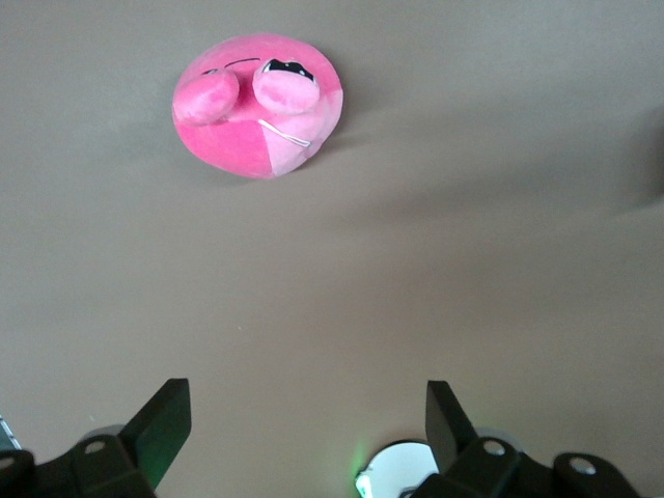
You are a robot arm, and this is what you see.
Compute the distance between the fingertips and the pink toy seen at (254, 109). 27.5 centimetres
